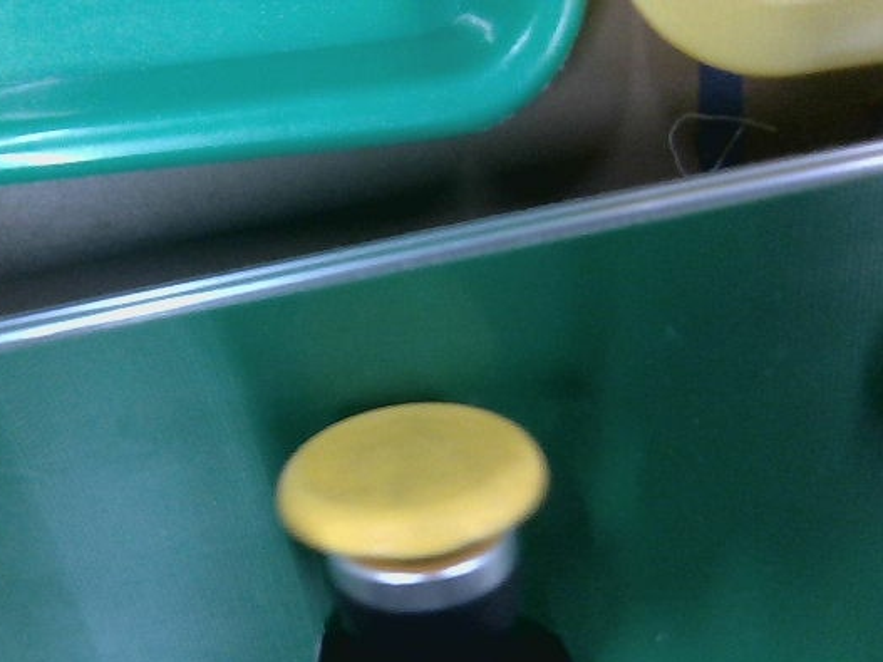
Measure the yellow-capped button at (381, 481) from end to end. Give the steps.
Real span ≈ 4.1 cm
Edges: (280, 481), (547, 481)
Apparent span = 547 - 280 = 267 px
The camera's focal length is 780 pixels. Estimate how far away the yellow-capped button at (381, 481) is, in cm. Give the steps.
Distance = focal length · real span / apparent span = 780 · 4.1 / 267 = 12.0 cm
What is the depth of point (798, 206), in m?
0.117
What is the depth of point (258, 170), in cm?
18.3
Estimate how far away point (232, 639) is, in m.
0.142
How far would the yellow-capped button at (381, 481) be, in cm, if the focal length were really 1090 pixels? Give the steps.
Distance = focal length · real span / apparent span = 1090 · 4.1 / 267 = 16.7 cm
